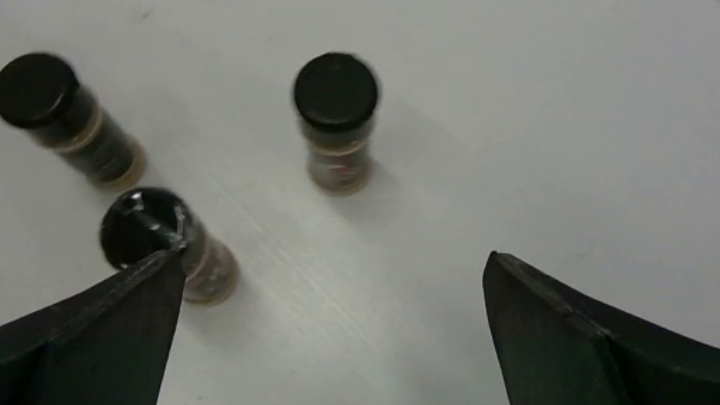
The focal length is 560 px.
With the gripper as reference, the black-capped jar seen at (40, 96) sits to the left.
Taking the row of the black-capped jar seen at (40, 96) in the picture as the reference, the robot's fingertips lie below it.
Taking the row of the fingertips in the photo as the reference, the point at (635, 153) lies above it.
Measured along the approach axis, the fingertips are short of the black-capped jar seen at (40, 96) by 11.7cm.
